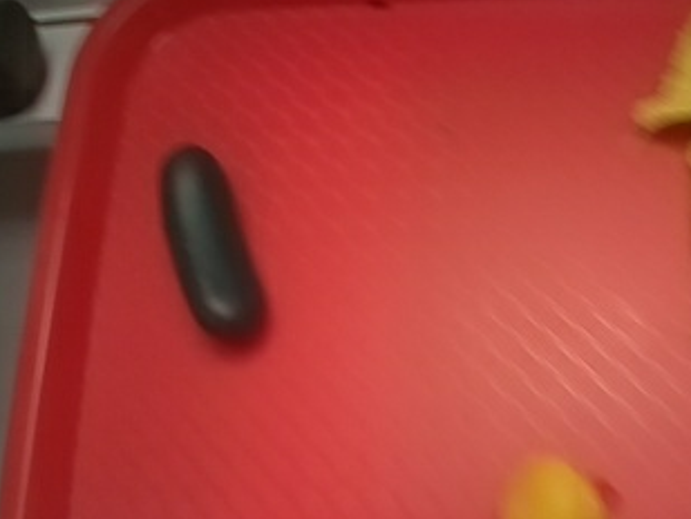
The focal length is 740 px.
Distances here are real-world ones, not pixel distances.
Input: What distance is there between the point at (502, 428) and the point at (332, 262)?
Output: 0.086 metres
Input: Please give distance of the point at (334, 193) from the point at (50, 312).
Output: 0.111 metres
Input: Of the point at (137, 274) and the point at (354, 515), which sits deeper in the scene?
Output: the point at (137, 274)
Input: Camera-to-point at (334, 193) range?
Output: 0.285 metres
